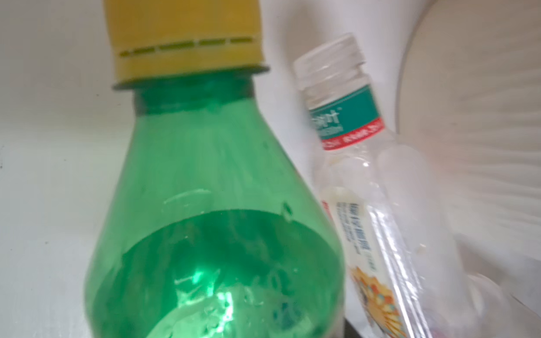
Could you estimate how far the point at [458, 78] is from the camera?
21.2 cm

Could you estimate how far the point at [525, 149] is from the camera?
18.3 cm

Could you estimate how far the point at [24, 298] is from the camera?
14.3 cm

